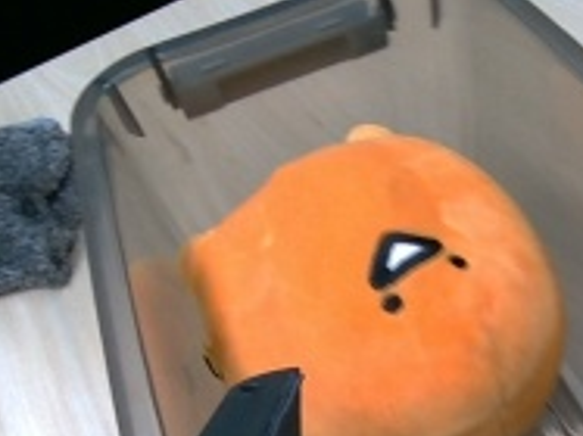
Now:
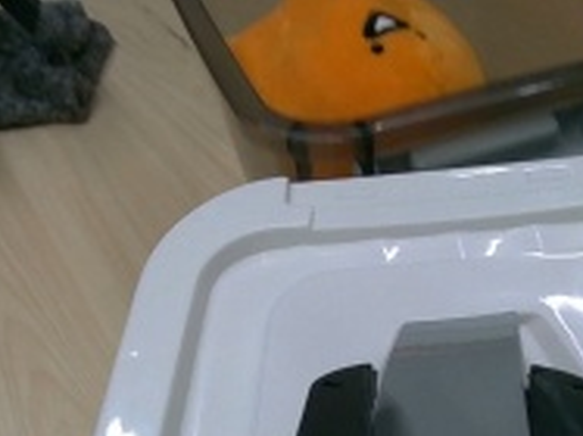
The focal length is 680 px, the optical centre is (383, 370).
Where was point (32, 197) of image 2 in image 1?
[2, 405]
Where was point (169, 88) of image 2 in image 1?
hidden
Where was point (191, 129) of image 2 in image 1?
hidden
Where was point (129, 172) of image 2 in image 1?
hidden
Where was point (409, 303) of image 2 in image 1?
out of view
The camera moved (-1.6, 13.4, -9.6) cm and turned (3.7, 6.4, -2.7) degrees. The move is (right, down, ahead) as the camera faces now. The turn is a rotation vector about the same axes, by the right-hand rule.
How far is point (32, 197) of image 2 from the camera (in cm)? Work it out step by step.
In image 1: (2, 405)
Lens distortion: small
Corrected for the turn = (2, 405) rotated by (-3.7, -6.4, 2.7) degrees = (-110, 432)
Shift in y = 432 - 197 = 235 px
Pixels from centre = 432 - 370 = 62 px
Depth = (focal length × move down - pixels from centre × move ahead) / shift = (680 × 13.4 - 62 × (-9.6)) / 235 = (9112 - (-595.2)) / 235 = 9707.2 / 235 = 41.3 cm
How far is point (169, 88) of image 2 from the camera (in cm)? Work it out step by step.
In image 1: hidden, so can't triangulate
Depth by eye ≈ 48.1 cm
